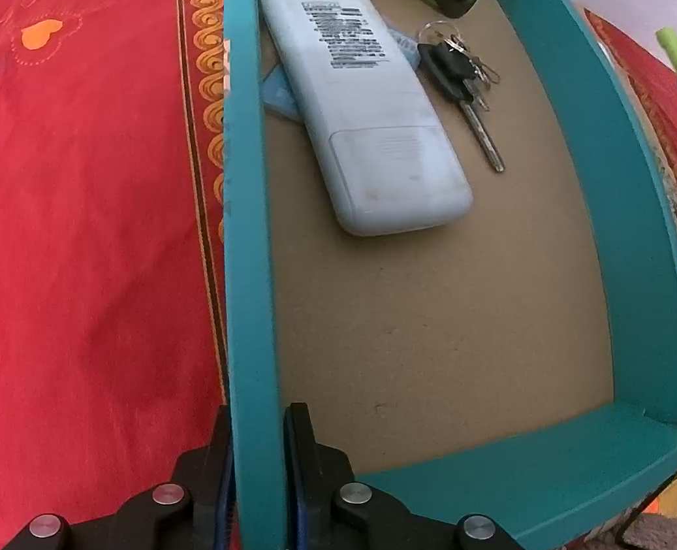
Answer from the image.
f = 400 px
Operator: Hey, which is nearer the camera, the spot at <99, 438> or the spot at <226, 439>?
(A) the spot at <226, 439> (B) the spot at <99, 438>
Robot: (A) the spot at <226, 439>
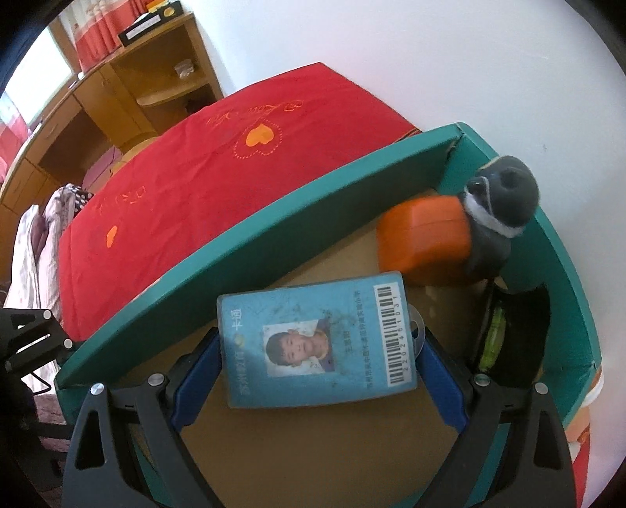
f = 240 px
Operator: Hey, which is nearer the camera, the spot at <367, 242> or the spot at <370, 108>?
(A) the spot at <367, 242> (B) the spot at <370, 108>
Robot: (A) the spot at <367, 242>
